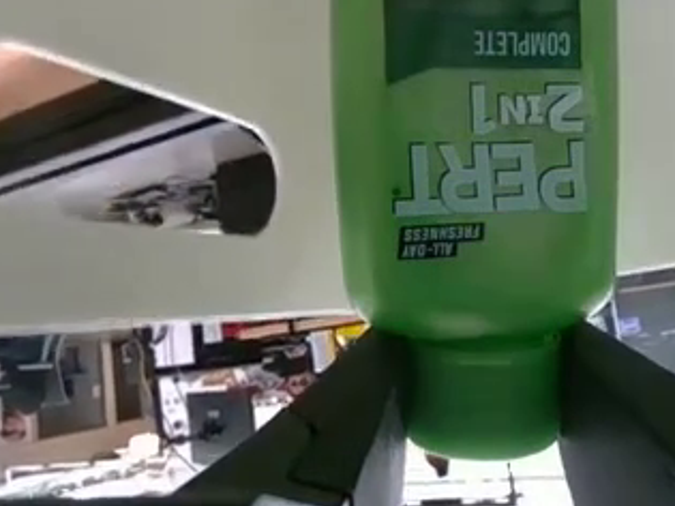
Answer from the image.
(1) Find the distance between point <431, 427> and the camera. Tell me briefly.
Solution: The distance between the lens and point <431, 427> is 0.10 m.
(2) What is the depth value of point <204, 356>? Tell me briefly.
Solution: The camera sees point <204, 356> at a depth of 3.63 m.
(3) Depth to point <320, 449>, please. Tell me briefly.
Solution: Along the camera's viewing axis, point <320, 449> is 0.07 m out.
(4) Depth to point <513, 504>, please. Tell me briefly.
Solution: The distance between the lens and point <513, 504> is 3.52 m.
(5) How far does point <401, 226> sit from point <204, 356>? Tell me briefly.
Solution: Between point <204, 356> and point <401, 226>, the distance is 3.64 m.
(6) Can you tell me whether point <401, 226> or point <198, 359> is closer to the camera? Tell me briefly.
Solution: Of point <401, 226> and point <198, 359>, the one in front from the camera's view is point <401, 226>.
